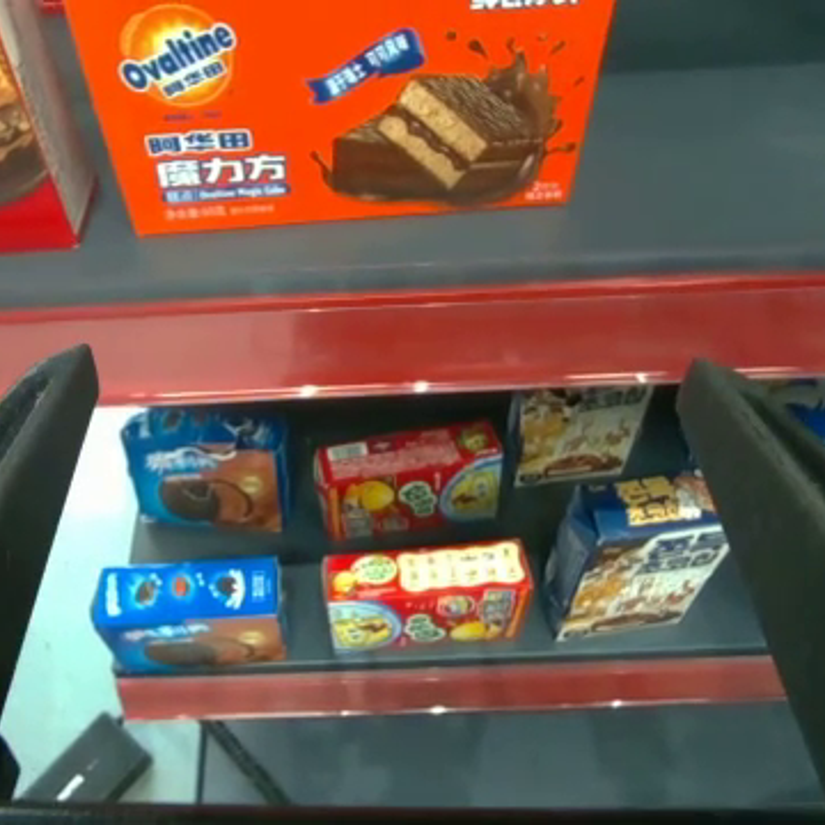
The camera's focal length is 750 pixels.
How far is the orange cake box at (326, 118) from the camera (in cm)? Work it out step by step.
Real size ≈ 15.8 cm
Edge pixels: (99, 118), (587, 118)
Size in the image = 587 − 99 = 488 px
Depth = focal length × real size ÷ size in the image = 750 × 15.8 ÷ 488 = 24.3 cm
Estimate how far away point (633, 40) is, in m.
0.34
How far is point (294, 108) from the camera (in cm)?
23.9
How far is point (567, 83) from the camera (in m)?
0.23
